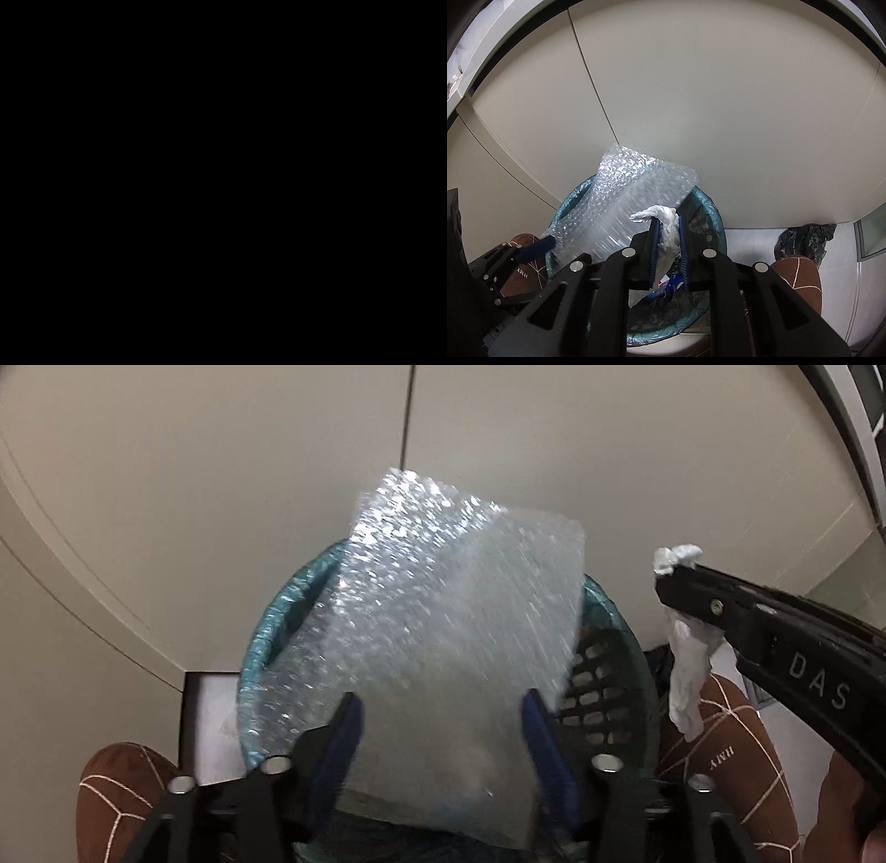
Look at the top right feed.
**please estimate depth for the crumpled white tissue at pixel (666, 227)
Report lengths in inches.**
Looks like 4.5 in.

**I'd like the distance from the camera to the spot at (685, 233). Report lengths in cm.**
About 9.7 cm.

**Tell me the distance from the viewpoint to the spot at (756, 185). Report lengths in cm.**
It's about 31.5 cm away.

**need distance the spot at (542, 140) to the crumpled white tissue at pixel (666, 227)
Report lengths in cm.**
Just about 33.1 cm.

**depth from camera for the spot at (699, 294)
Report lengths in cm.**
Looks like 18.4 cm.

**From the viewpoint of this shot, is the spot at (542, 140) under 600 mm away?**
yes

